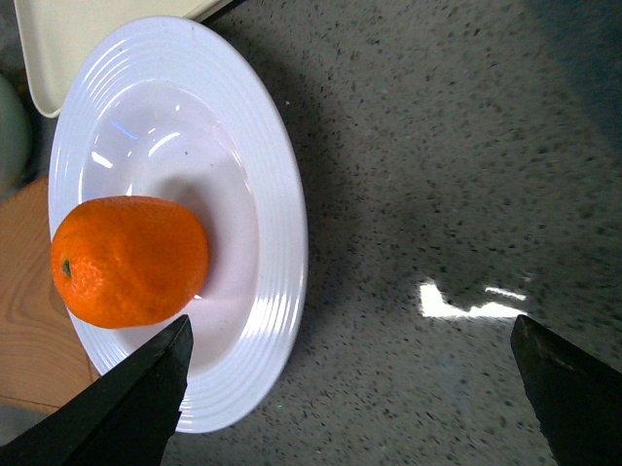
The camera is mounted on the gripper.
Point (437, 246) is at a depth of 6.1 inches.
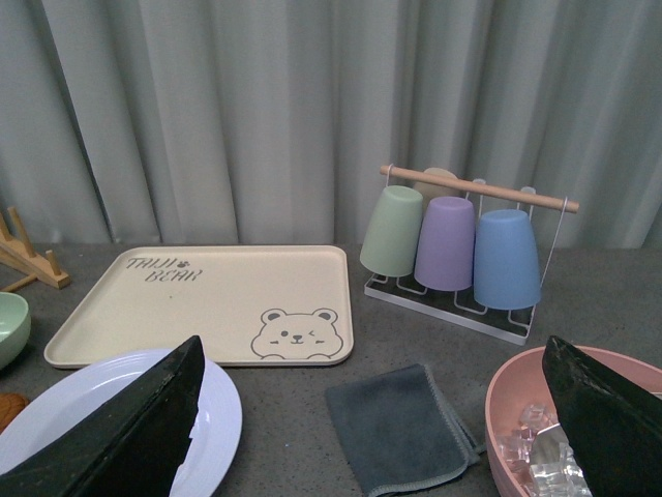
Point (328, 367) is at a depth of 19.5 inches.
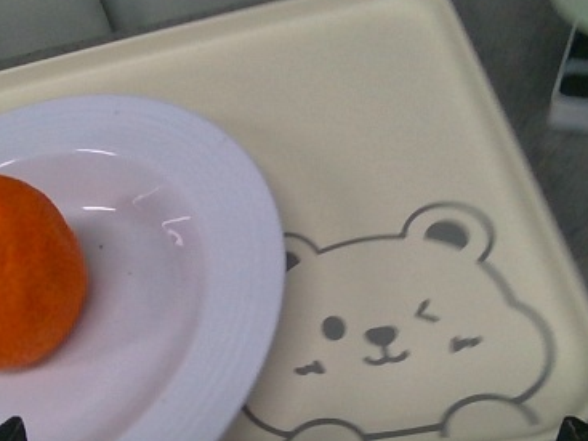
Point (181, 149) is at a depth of 11.1 inches.
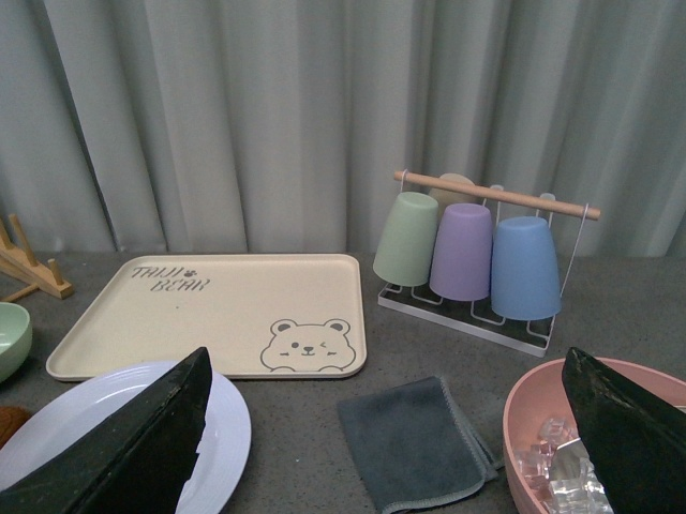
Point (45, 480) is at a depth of 2.4 inches.
